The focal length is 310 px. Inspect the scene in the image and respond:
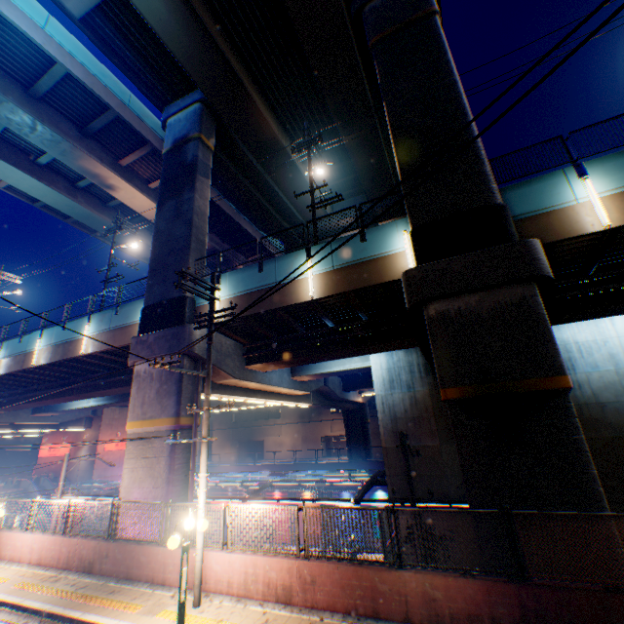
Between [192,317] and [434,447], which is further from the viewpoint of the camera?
[434,447]

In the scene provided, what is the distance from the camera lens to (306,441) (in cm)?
5394

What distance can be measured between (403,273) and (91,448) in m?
46.4

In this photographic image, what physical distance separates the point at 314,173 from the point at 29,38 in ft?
62.9

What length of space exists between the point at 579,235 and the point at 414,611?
11.3 meters

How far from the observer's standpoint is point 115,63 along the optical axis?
62.2 feet

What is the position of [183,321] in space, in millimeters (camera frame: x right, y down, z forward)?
(-6209, 449, 15109)

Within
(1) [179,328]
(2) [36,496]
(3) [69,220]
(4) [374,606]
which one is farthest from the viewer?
(2) [36,496]

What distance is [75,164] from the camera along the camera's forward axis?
22328 millimetres

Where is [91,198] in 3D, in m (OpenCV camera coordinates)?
(-19.21, -9.88, 27.14)

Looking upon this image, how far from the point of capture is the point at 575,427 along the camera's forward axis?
26.3 ft

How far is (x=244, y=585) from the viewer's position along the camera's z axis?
8586 millimetres

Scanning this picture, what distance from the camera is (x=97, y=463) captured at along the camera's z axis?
38.7 meters

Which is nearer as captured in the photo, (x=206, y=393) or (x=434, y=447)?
(x=206, y=393)

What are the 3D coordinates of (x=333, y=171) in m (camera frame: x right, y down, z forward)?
(1.98, -12.71, 28.16)

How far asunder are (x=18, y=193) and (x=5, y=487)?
35087 millimetres

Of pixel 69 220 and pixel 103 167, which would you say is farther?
pixel 69 220

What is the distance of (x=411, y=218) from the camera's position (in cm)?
1167

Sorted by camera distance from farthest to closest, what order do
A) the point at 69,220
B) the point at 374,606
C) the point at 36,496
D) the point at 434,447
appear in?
the point at 36,496, the point at 69,220, the point at 434,447, the point at 374,606

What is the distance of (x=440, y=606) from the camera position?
675 cm

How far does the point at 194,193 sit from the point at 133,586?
17457 millimetres

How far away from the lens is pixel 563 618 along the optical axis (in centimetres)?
596

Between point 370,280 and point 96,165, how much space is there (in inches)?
891
